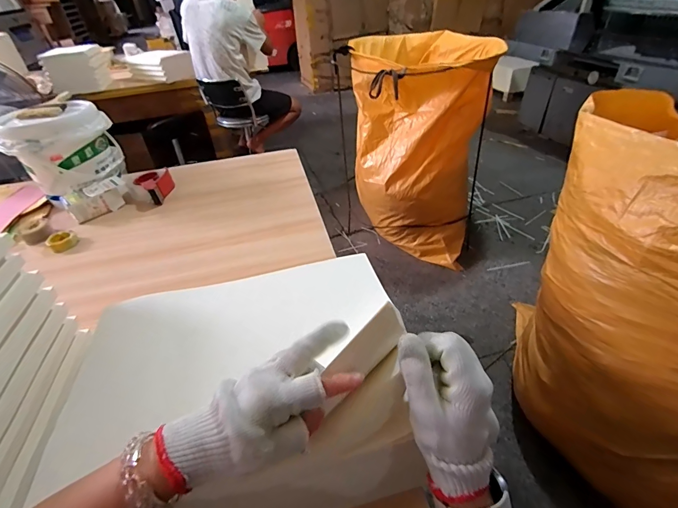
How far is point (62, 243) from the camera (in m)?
0.89
